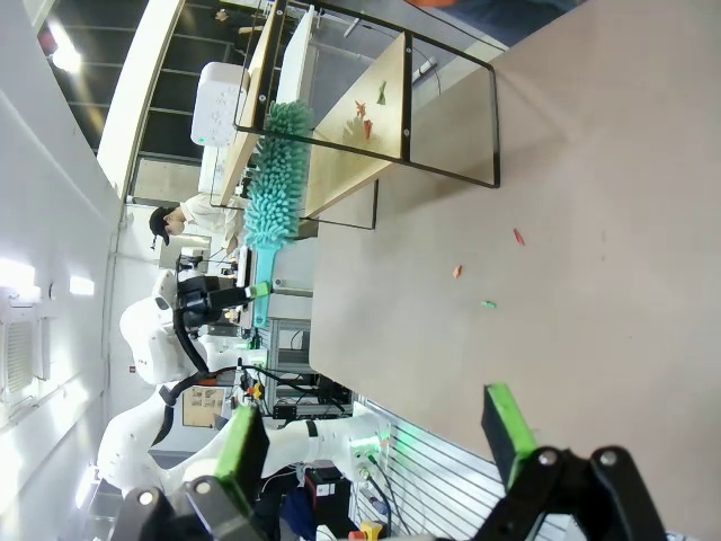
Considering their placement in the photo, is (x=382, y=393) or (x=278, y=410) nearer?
(x=382, y=393)

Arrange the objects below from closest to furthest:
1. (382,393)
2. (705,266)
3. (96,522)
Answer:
(705,266) < (382,393) < (96,522)

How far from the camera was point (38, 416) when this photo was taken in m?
2.397

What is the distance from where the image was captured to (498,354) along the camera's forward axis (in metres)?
0.512

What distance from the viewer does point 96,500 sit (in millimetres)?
3427

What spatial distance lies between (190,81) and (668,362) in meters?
5.640

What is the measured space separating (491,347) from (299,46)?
6.606 feet

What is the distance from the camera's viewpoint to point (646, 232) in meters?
0.327

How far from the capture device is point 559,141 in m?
0.436

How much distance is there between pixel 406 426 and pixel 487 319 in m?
0.521

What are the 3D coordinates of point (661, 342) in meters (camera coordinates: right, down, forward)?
(0.279, 0.059, 0.301)

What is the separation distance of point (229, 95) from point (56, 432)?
380.5 cm

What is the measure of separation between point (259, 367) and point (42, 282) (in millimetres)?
2001

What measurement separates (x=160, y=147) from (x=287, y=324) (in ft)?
11.403

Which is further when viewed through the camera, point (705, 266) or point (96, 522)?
point (96, 522)

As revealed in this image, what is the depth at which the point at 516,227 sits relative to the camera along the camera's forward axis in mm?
500

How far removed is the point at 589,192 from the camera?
39.4 cm

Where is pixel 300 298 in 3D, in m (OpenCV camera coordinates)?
(-0.521, 0.163, 3.431)

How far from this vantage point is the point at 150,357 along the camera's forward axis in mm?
676

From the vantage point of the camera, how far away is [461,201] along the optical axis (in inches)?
24.32

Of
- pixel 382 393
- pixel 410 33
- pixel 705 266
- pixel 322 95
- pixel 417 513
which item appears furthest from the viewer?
pixel 322 95

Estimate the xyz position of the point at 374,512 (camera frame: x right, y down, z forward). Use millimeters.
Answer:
(37, 657, 1013)

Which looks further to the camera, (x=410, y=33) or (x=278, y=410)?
(x=278, y=410)
